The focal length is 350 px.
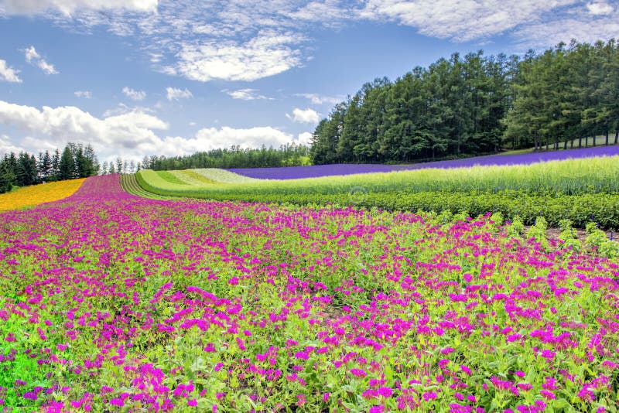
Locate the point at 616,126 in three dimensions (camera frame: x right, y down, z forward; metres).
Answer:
(35.19, -9.18, 39.91)

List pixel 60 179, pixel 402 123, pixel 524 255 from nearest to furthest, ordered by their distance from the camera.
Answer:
pixel 524 255, pixel 402 123, pixel 60 179

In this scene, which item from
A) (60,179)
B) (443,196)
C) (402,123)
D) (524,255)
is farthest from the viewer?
(60,179)

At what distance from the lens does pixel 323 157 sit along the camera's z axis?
72.0 metres

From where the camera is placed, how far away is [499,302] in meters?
3.99

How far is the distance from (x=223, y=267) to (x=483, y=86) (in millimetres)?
60529

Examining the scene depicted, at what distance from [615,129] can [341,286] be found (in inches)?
2013

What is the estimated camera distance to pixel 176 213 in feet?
46.2

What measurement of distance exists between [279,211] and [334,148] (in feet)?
196

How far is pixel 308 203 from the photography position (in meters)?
16.4

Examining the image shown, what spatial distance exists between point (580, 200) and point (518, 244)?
3.49 m

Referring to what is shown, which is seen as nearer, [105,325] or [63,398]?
[63,398]

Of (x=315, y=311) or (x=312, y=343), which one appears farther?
(x=315, y=311)

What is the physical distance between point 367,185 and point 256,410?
15277mm

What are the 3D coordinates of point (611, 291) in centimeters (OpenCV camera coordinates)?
(354, 99, 408)

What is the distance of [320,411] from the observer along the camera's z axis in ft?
9.85

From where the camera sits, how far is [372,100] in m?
59.9

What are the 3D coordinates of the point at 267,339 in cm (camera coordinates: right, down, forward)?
(-48, 150, 393)

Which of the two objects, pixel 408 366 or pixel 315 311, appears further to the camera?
pixel 315 311

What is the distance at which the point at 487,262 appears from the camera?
5.28 meters

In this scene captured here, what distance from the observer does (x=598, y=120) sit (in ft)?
129

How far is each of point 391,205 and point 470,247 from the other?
21.5ft

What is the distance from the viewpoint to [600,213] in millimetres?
7688
